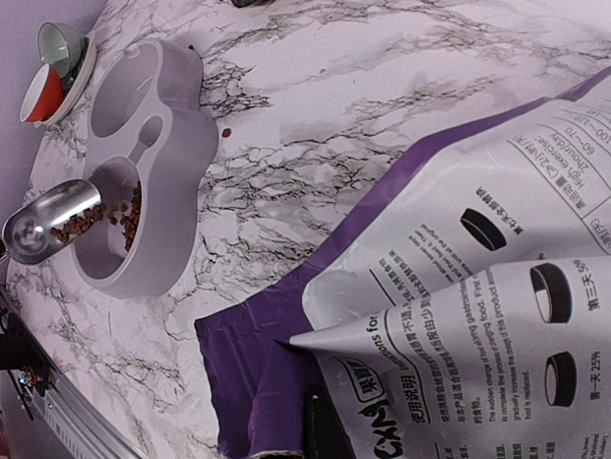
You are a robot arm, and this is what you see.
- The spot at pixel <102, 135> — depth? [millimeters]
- 333 mm
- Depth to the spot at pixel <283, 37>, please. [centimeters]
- 30.6 cm
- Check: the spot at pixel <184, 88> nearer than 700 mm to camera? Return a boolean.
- true
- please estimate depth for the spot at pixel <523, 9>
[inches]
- 8.4 in
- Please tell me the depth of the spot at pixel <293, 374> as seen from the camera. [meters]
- 0.089 m
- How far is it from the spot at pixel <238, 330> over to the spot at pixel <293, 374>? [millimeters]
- 49 mm
